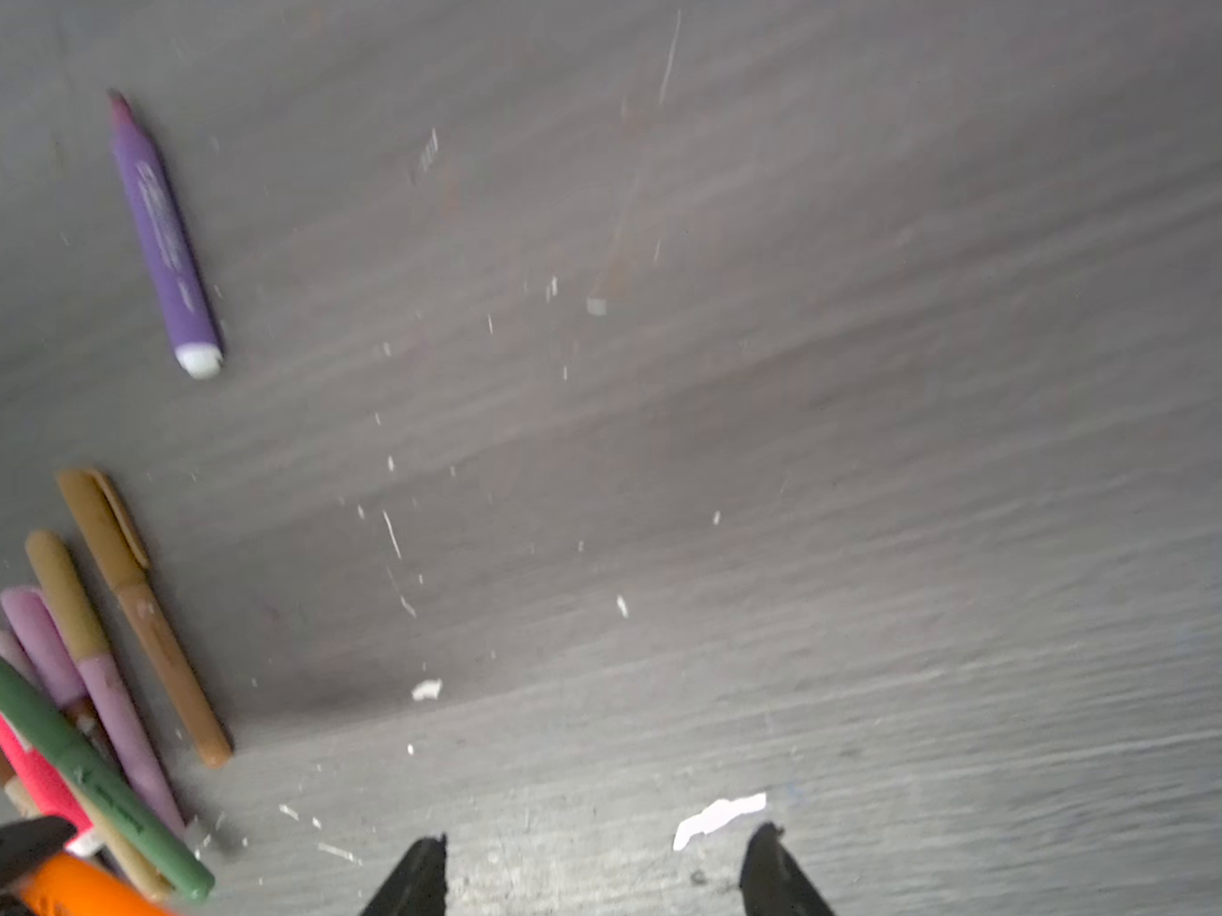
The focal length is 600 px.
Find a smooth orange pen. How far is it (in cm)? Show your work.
Pixel: (101, 516)
Edge pixels: (77, 469), (222, 764)
Apparent size = √((222 - 77)² + (764 - 469)²) = 329 px
True size ≈ 13.4 cm
Depth = focal length · true size / apparent size = 600 · 13.4 / 329 = 24.4 cm
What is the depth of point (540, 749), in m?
0.216
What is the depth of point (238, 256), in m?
0.250
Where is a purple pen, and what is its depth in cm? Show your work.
Pixel: (173, 269)
Edge pixels: (117, 91), (206, 377)
Apparent size = √((206 - 117)² + (377 - 91)²) = 300 px
True size ≈ 12.5 cm
Depth = focal length · true size / apparent size = 600 · 12.5 / 300 = 25.0 cm
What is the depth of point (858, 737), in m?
0.189
